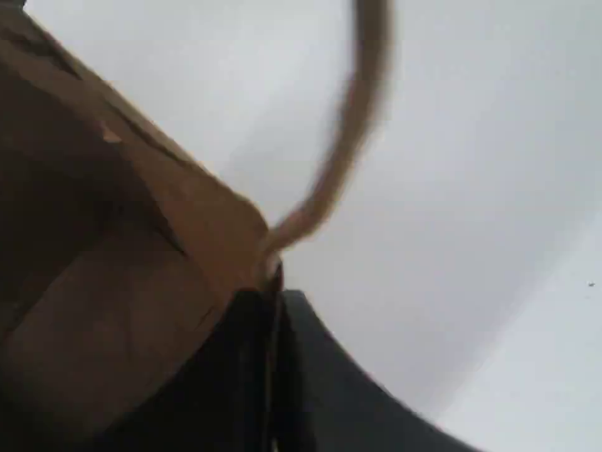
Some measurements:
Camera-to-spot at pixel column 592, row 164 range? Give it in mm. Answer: 268
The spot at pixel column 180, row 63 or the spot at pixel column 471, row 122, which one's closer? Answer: spot at pixel column 471, row 122
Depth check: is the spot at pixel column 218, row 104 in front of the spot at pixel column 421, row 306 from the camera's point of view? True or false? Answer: False
